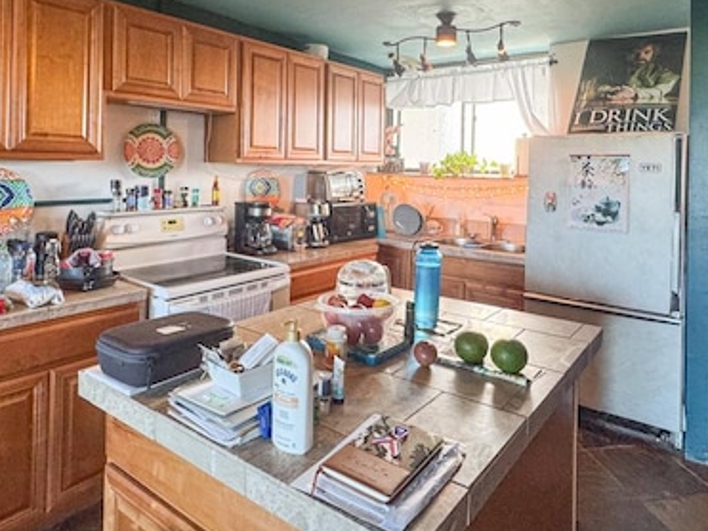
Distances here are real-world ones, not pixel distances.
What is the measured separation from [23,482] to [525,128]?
373cm

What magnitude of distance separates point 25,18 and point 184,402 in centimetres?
202

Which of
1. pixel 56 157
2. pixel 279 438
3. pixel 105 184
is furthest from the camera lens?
pixel 105 184

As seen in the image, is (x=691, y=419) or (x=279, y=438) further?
(x=691, y=419)

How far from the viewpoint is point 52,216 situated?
2.74 m

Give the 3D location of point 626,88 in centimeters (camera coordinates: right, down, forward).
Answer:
(190, -123, 339)

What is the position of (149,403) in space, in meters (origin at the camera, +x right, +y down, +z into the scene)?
(-0.46, 0.31, 1.23)

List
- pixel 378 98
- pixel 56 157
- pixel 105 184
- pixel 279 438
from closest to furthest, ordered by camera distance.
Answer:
pixel 279 438, pixel 56 157, pixel 105 184, pixel 378 98

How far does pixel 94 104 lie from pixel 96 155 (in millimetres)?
248

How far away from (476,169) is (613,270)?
1608mm

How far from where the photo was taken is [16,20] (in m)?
2.16

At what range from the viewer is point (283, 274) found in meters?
3.07

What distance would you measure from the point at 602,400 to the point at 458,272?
3.97 ft

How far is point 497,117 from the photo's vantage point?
419 cm

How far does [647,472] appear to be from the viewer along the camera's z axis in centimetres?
267

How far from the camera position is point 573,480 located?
6.21ft

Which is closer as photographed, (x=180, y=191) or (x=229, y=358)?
(x=229, y=358)

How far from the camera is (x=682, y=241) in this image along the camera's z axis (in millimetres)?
2709

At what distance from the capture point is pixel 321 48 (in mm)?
3652

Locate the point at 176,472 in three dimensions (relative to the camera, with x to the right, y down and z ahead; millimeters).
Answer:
(-410, 474, 1273)

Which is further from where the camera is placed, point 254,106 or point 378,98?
point 378,98

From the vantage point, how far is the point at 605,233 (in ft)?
9.57

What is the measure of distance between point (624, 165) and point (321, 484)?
2.63 m
